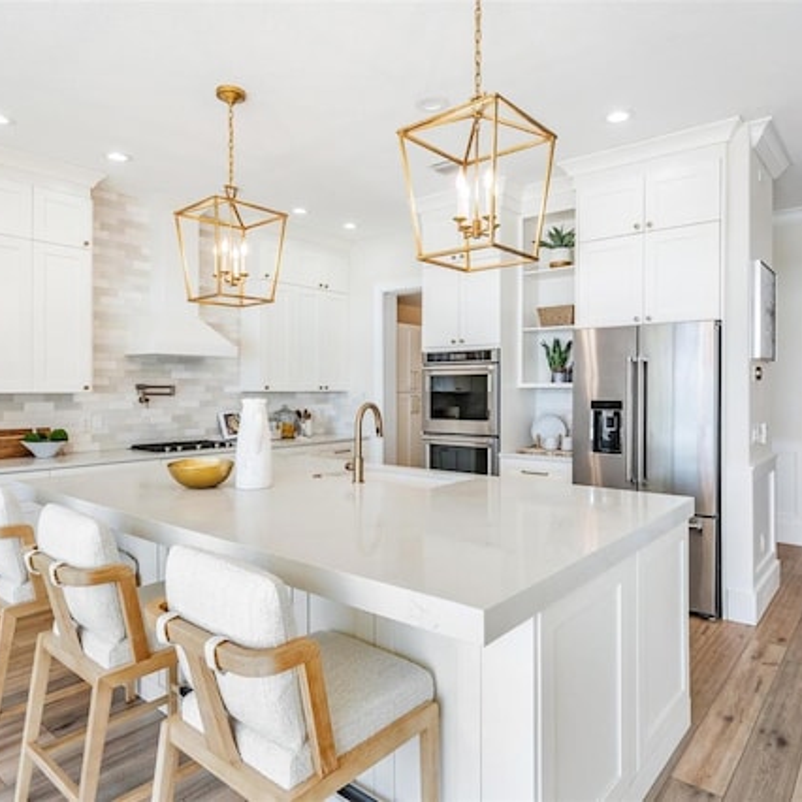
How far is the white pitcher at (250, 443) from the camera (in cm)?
248.0
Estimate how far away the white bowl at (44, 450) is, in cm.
403.1
